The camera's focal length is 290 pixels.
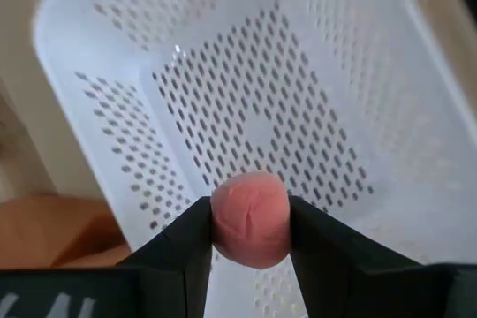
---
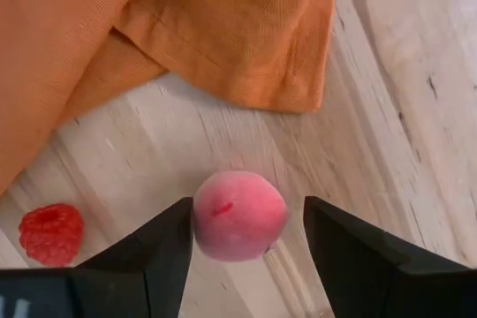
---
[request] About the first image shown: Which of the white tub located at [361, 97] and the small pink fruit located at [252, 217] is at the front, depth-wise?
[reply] The small pink fruit.
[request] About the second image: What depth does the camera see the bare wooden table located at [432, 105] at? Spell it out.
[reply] Ten centimetres.
